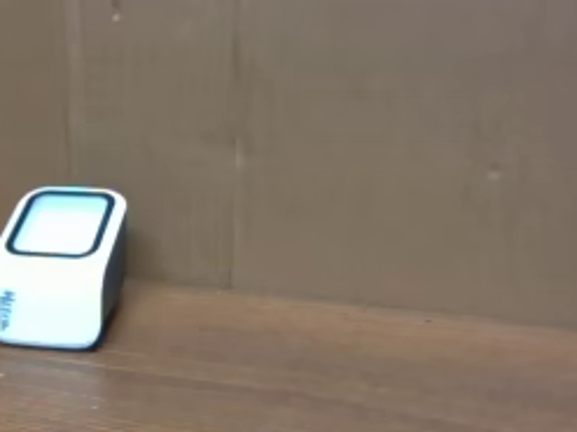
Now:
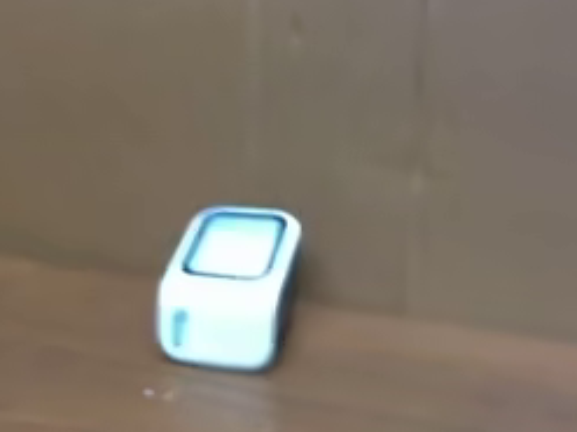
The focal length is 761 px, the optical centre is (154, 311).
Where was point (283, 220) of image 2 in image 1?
[111, 198]
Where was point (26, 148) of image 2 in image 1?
out of view
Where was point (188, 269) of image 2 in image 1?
[13, 249]
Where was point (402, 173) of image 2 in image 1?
[224, 150]
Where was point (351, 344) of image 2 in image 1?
[180, 319]
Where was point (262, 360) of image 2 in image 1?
[92, 338]
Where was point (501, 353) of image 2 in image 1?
[319, 322]
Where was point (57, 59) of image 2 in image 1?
out of view
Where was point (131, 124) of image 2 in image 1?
out of view
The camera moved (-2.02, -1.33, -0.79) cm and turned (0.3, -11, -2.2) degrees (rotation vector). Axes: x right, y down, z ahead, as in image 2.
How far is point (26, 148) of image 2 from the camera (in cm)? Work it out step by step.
Same point in image 1: out of view, so can't triangulate
Depth by eye: about 79.8 cm
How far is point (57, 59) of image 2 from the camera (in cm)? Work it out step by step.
Same point in image 1: out of view, so can't triangulate
Depth by eye: about 73.7 cm
